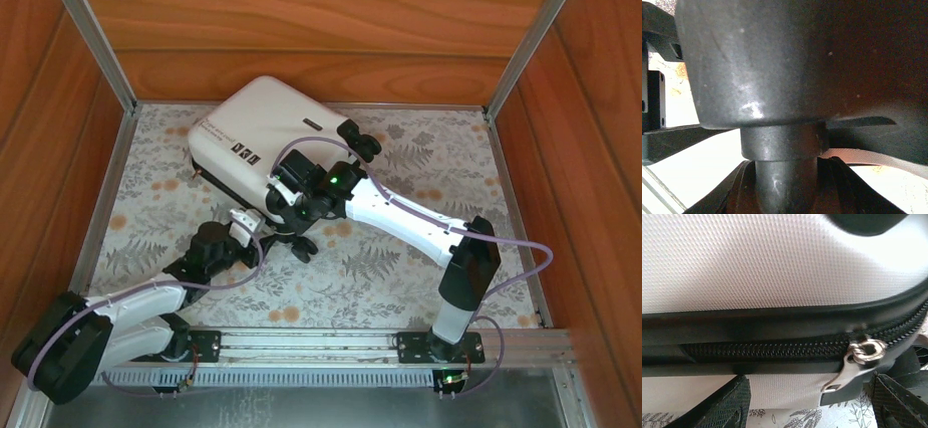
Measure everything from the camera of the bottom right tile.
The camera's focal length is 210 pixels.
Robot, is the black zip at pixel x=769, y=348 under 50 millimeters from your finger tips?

Yes.

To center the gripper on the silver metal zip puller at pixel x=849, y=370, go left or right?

Right.

